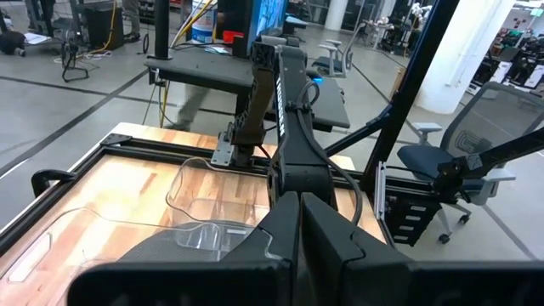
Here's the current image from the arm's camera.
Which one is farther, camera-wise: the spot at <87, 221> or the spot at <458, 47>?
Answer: the spot at <458, 47>
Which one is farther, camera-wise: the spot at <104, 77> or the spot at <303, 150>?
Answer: the spot at <104, 77>
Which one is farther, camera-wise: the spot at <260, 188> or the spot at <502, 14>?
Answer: the spot at <502, 14>
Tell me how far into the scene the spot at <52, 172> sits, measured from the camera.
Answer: 23.6 inches
